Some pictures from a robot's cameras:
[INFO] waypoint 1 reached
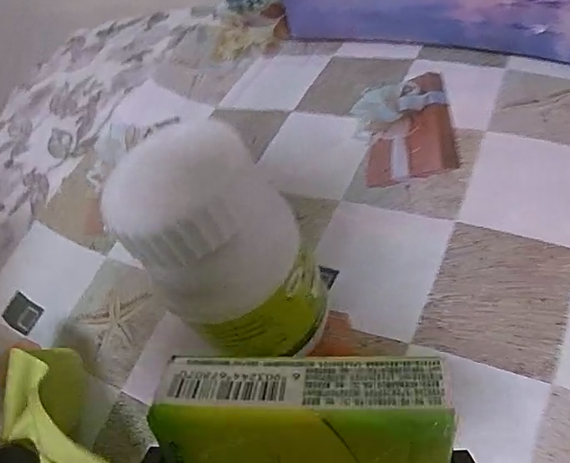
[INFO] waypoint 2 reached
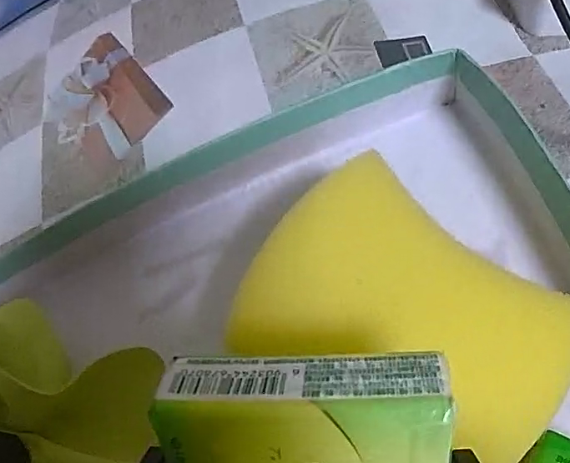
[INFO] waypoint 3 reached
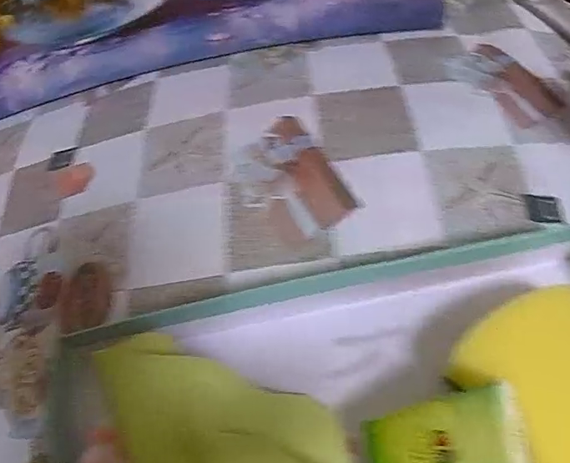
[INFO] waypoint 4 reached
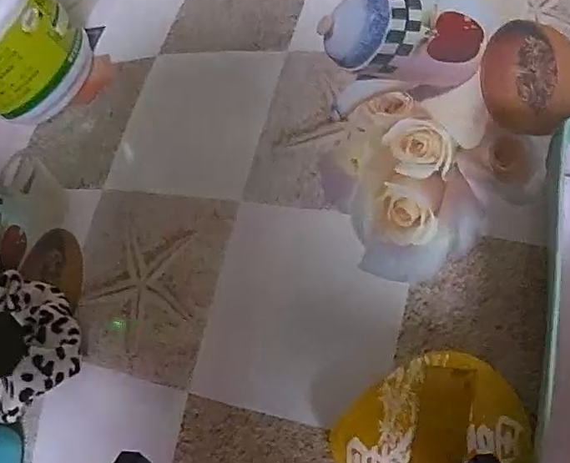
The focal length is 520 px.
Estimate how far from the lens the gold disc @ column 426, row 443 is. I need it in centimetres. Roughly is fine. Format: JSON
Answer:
{"value_cm": 11}
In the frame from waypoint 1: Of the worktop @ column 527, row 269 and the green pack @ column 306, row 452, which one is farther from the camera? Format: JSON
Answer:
{"value": "worktop"}
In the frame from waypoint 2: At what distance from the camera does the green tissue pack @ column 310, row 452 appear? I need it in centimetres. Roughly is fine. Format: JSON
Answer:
{"value_cm": 10}
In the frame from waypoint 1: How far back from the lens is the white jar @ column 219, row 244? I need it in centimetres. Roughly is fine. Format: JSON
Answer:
{"value_cm": 15}
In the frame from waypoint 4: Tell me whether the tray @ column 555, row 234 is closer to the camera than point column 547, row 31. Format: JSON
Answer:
{"value": true}
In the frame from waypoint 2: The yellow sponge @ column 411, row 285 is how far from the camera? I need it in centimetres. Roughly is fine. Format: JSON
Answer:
{"value_cm": 14}
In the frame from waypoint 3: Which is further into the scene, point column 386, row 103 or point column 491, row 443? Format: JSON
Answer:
{"value": "point column 386, row 103"}
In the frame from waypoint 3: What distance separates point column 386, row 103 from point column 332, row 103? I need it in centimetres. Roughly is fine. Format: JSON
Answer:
{"value_cm": 4}
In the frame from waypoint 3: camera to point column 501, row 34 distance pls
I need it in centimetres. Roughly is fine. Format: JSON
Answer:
{"value_cm": 38}
